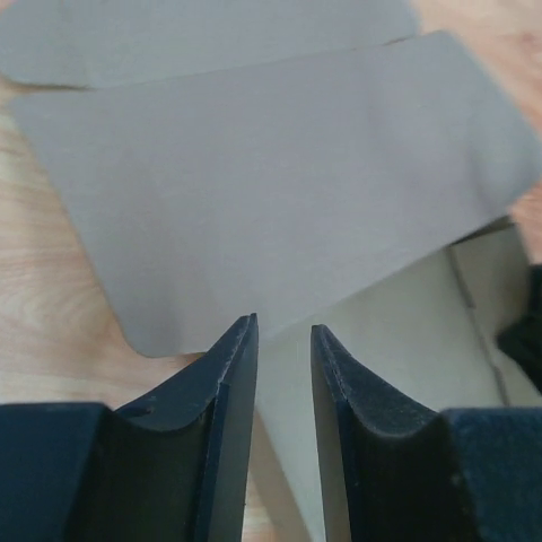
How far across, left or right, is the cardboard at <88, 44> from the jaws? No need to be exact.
Left 5 inches.

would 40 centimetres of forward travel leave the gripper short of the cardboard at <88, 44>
No.

